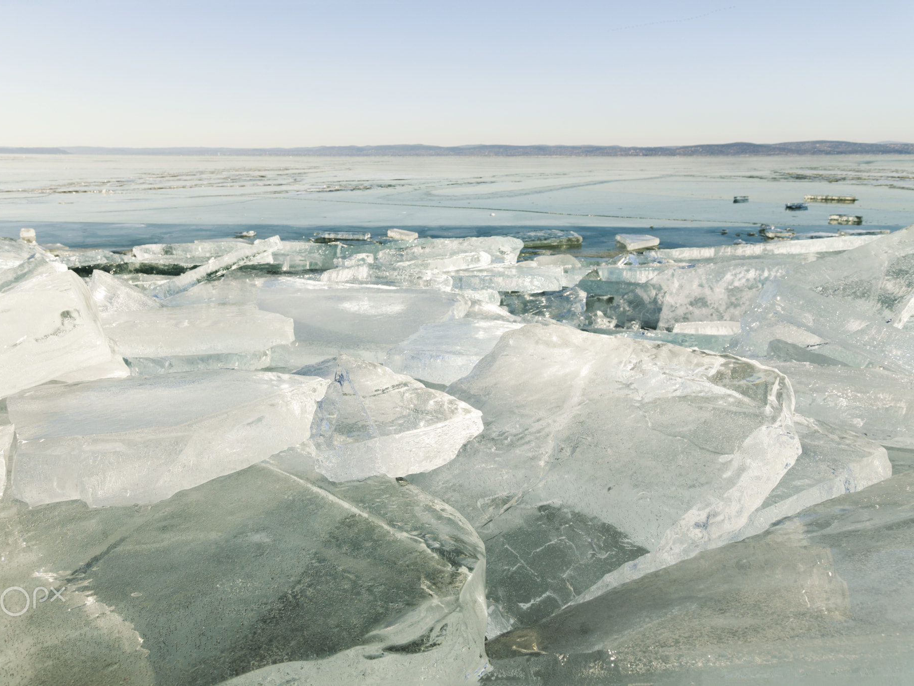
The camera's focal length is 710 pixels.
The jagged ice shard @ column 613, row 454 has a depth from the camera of 1194 millimetres.
